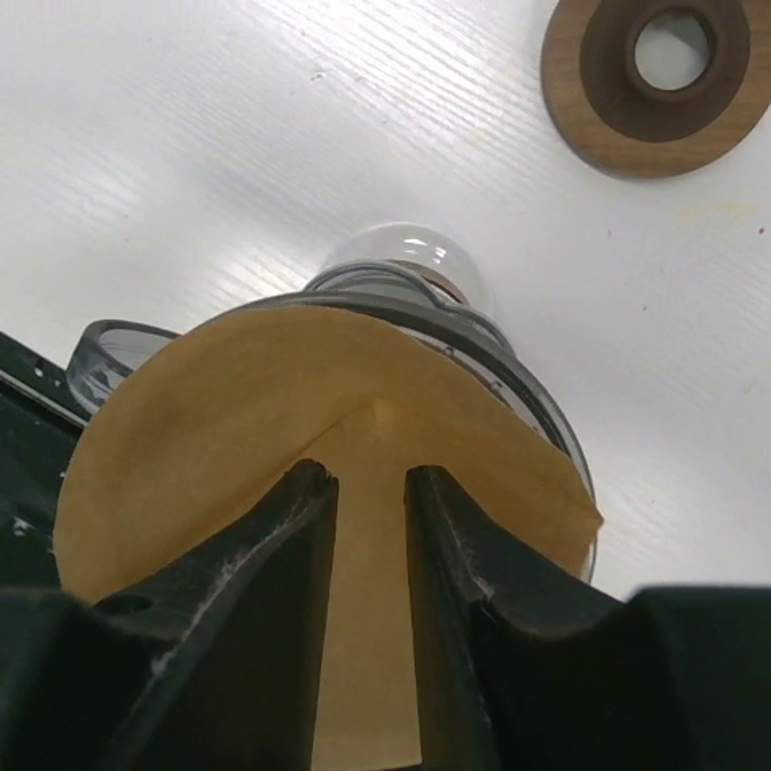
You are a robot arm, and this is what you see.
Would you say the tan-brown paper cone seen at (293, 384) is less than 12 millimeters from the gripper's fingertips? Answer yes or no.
no
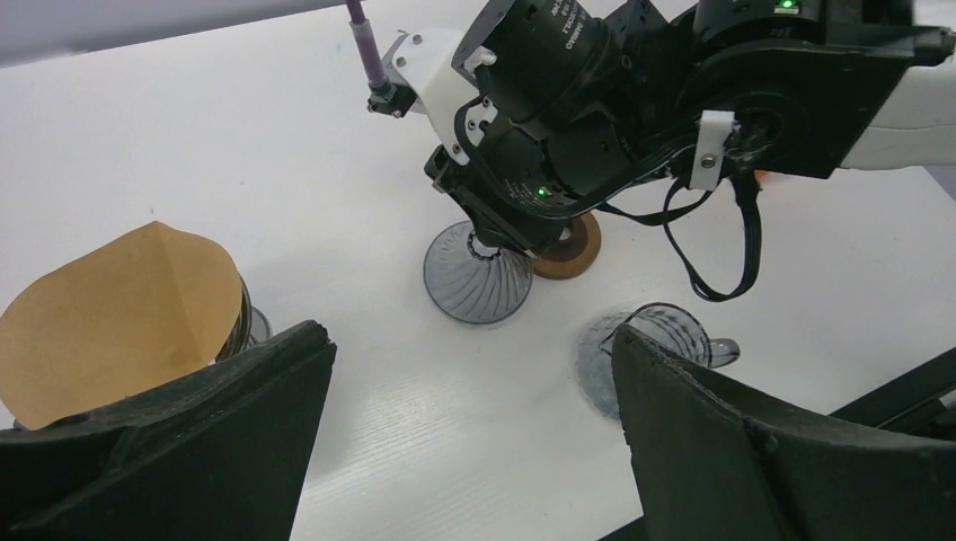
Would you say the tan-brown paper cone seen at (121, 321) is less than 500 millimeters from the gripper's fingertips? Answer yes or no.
yes
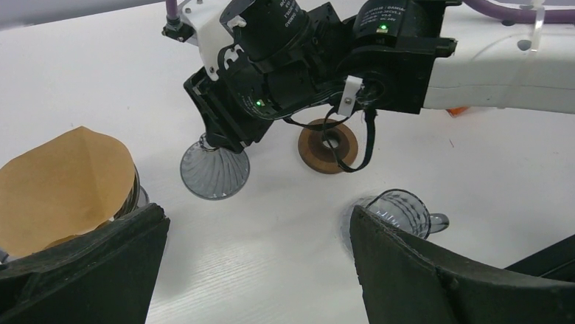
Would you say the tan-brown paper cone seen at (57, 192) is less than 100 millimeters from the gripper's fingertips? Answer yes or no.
no
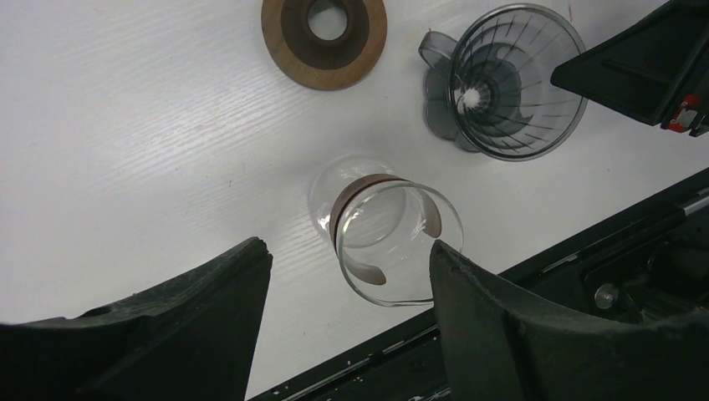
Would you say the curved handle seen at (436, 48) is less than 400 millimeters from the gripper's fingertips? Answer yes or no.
yes
